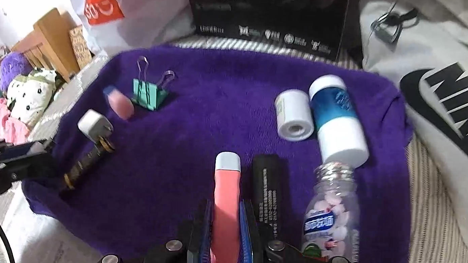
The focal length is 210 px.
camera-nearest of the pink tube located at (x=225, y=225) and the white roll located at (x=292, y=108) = The pink tube
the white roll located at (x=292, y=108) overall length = 42 mm
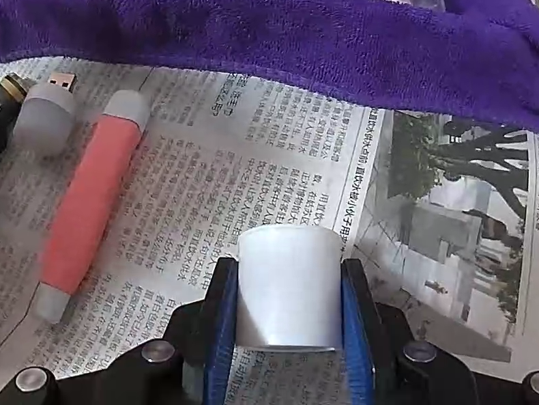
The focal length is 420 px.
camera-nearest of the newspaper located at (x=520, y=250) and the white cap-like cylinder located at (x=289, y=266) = The white cap-like cylinder
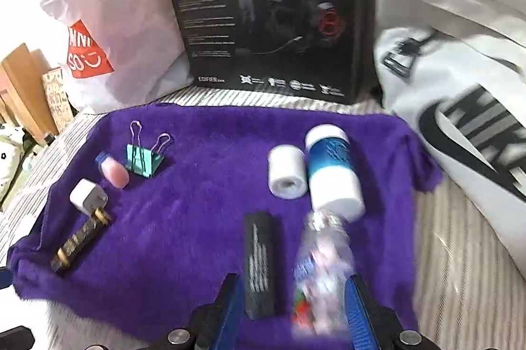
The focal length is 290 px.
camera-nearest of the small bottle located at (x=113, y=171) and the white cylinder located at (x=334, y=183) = The white cylinder
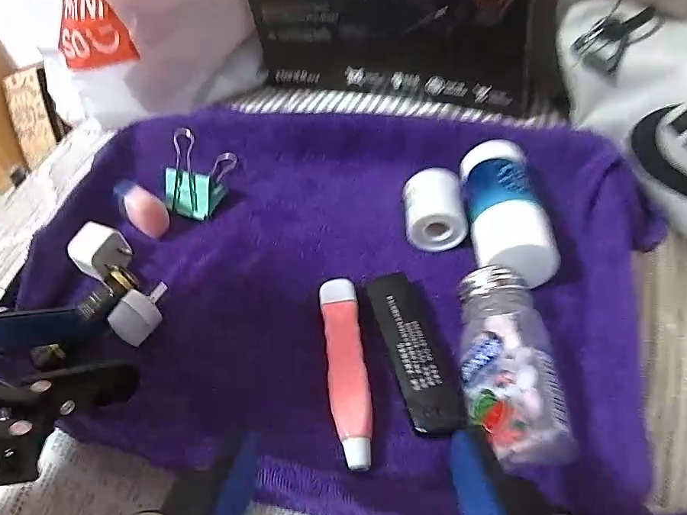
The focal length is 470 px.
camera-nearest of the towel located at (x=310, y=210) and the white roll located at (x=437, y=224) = The white roll
